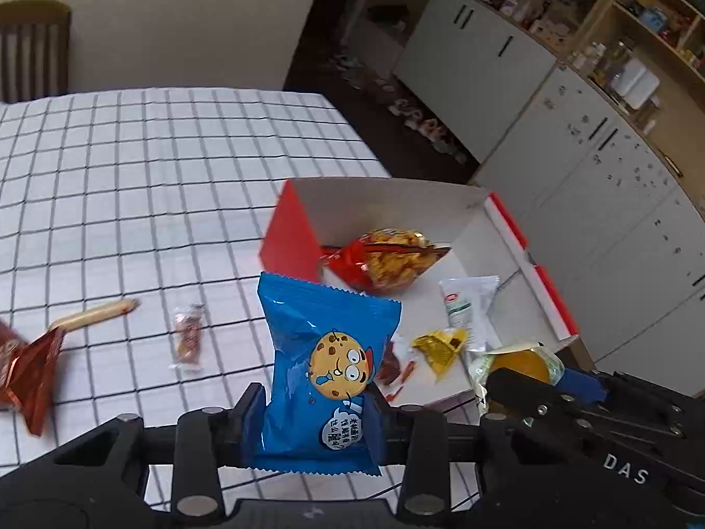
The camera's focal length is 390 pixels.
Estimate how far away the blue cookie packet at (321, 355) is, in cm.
14.5
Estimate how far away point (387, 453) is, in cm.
10.0
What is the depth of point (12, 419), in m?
0.228
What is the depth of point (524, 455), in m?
0.082
